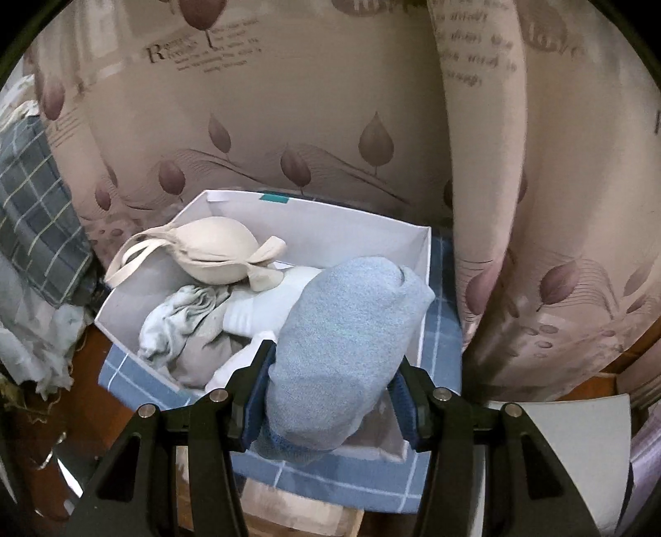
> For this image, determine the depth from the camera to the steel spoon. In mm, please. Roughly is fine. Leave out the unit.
not in frame
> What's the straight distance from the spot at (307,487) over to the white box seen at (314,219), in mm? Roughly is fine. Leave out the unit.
288
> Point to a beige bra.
(215,256)
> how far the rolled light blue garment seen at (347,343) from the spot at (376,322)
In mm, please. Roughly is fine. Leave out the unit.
13
